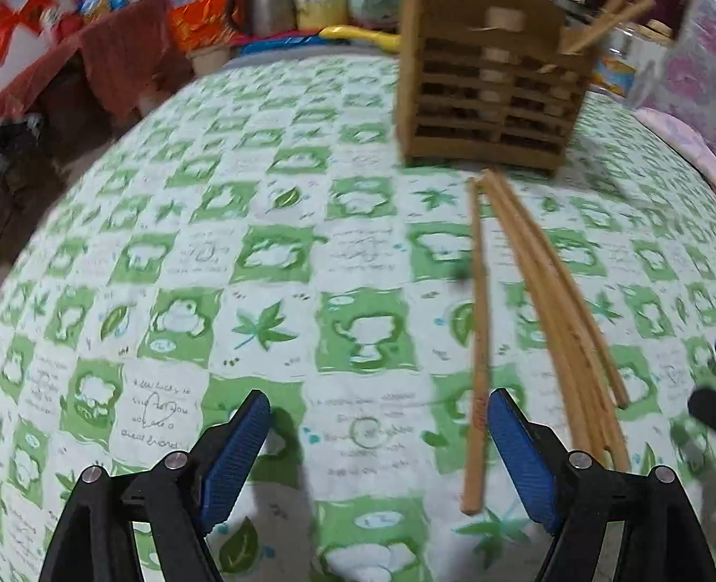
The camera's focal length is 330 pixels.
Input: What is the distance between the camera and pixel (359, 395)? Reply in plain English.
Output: It's 126mm away.
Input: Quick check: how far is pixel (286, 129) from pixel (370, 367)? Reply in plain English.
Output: About 237mm apart.
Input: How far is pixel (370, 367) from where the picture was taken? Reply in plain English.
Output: Around 134mm.
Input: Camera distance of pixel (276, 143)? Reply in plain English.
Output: Looks like 253mm.
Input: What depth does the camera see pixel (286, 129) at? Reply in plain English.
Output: 270mm.
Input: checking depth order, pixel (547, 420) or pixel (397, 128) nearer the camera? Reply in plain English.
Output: The nearer one is pixel (547, 420).
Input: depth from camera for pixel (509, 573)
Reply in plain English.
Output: Roughly 77mm from the viewpoint.
